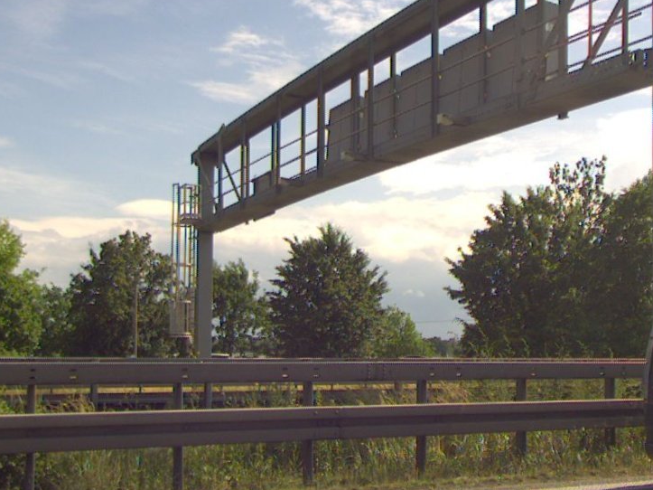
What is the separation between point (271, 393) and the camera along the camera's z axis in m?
9.43

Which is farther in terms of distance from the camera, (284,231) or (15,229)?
(284,231)

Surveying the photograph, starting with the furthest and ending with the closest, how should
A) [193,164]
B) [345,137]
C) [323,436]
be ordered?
[193,164] > [345,137] > [323,436]

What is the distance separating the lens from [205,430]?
7776mm

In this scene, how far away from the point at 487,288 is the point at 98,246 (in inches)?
755

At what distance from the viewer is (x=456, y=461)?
9.59 metres

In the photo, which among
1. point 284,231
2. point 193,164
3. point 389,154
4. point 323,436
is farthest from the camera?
point 284,231

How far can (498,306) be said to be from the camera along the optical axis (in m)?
42.1

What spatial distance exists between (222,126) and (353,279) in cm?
2080

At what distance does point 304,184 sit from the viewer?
918 inches

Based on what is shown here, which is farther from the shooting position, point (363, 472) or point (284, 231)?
point (284, 231)

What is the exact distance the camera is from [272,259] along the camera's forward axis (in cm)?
4612

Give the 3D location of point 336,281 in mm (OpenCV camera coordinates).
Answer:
(498, 1741, 43701)

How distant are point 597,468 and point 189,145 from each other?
2288 cm

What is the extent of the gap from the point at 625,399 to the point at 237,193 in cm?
1893

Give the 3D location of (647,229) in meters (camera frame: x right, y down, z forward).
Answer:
(4.46, -0.21, 12.49)

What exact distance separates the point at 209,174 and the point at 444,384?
20.5 meters

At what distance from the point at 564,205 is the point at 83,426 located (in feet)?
121

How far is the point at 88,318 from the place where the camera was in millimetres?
45096

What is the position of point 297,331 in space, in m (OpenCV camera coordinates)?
(-1.43, 4.06, 43.43)

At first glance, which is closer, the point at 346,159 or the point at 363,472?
the point at 363,472

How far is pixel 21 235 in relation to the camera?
42.5 meters

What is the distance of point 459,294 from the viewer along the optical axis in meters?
44.1
